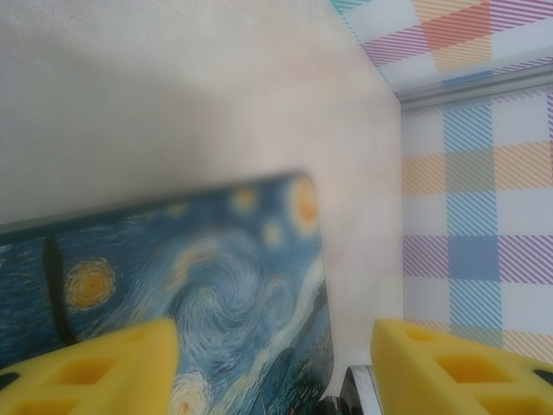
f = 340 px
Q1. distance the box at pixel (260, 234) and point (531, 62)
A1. Straight line: 719 mm.

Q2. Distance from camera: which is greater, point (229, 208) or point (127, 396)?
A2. Point (229, 208) is the farther one.

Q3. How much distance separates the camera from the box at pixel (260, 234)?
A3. It's about 147 mm away.

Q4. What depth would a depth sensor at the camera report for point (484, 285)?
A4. 657 mm, roughly.

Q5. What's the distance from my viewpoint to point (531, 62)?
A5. Depth: 610 mm.

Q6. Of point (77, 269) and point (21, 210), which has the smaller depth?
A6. Point (77, 269) is nearer.

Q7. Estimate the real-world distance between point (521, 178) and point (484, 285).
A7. Just about 218 mm.

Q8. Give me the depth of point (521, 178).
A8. Somewhere near 643 mm.

